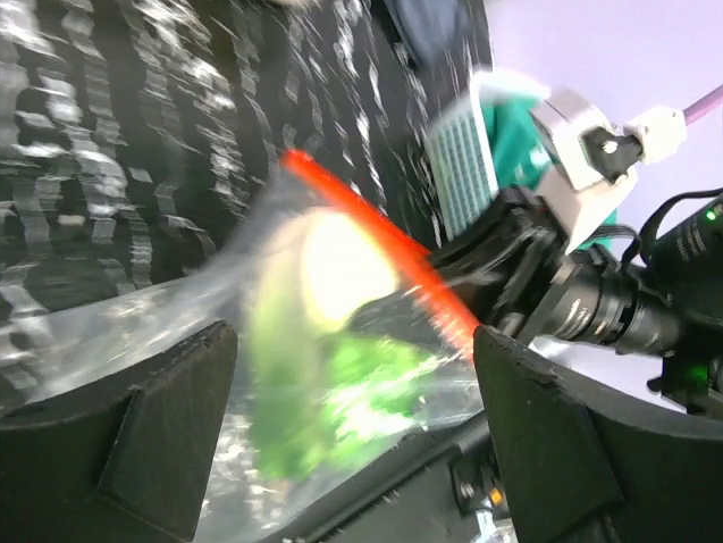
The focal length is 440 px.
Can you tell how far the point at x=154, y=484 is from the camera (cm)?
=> That's 9.0 cm.
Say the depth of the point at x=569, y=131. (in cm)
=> Its depth is about 21.2 cm.
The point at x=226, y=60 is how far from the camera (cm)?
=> It's 39.0 cm away.
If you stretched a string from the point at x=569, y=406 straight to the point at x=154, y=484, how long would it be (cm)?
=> Straight line: 8.4 cm.
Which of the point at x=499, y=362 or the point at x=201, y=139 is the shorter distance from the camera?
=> The point at x=499, y=362 is in front.
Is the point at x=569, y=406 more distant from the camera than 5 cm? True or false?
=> True
